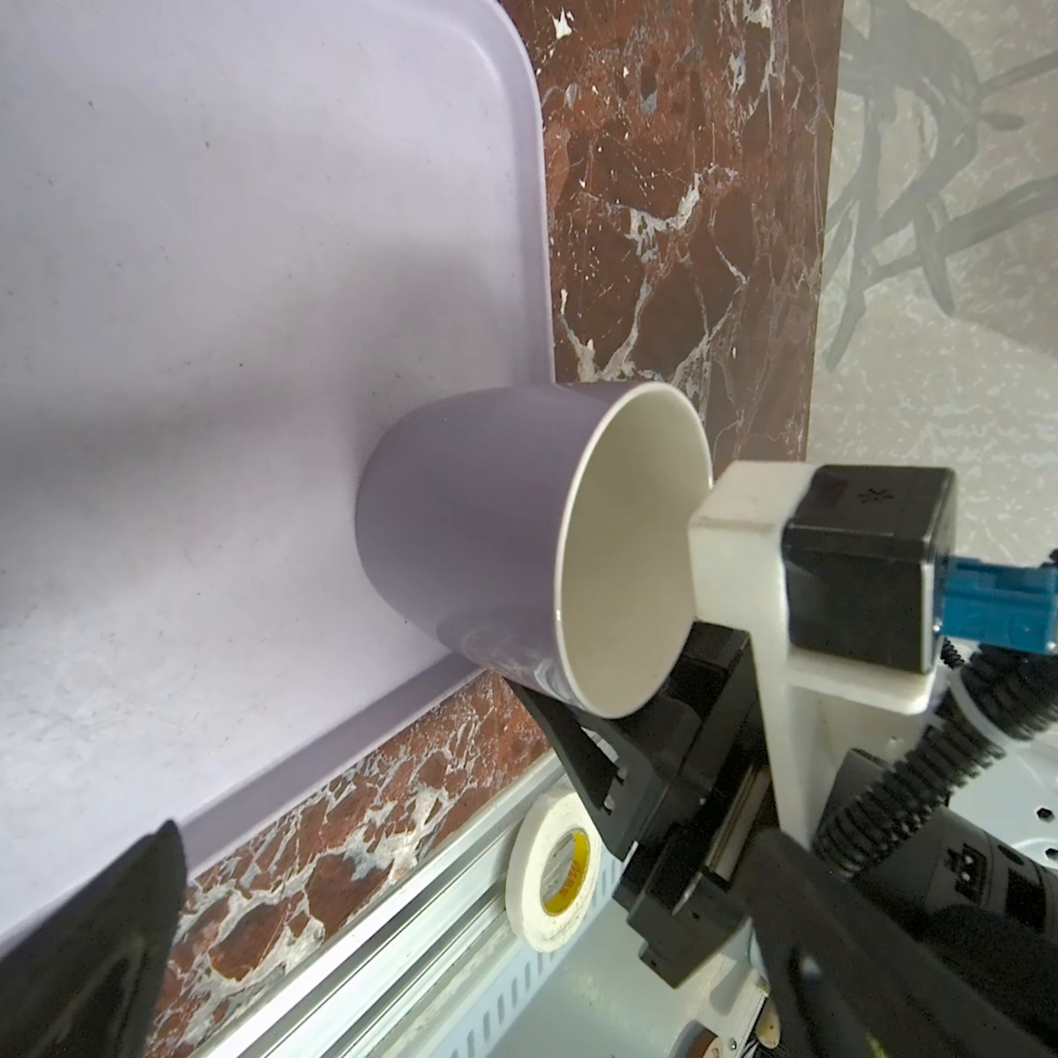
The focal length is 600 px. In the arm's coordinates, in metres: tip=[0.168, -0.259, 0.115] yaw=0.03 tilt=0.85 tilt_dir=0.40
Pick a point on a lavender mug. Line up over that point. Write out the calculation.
Lavender mug: at (472, 540)
Where the gripper would land: (181, 674)
Offset right in the picture ≈ 0.059 m
Offset up in the picture ≈ 0.034 m
Picture right, in the arm's axes = (cos(yaw), sin(yaw)) = (cos(0.03), sin(0.03)) = (1.000, 0.030)
Picture up, in the arm's axes = (-sin(yaw), cos(yaw)) = (-0.030, 1.000)
Move = offset right × picture right + offset up × picture up = 0.059 × (1.000, 0.030) + 0.034 × (-0.030, 1.000) = (0.058, 0.036) m
New position = tip + move = (0.168, -0.259) + (0.058, 0.036) = (0.226, -0.223) m
Distance to move = √(0.058² + 0.036²) = 0.068 m
Lined up to begin with (within 0.02 m)? 0.068 ≥ 0.02, so no
